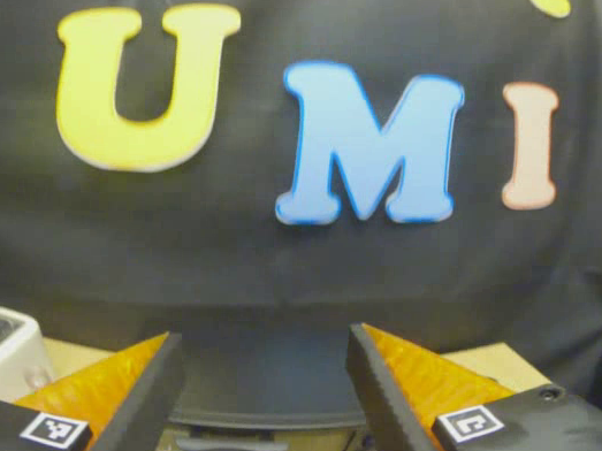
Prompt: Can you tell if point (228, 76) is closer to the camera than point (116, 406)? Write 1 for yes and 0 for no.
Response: 0

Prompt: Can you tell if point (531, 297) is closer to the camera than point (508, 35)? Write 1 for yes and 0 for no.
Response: 0

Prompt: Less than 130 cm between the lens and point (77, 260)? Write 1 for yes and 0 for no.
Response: 1

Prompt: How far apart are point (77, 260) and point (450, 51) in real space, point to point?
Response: 91.6 cm.

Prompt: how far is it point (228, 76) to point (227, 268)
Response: 40.8 cm.

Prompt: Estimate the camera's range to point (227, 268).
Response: 69.2 cm.

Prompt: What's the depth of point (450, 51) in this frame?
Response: 64.0 cm.

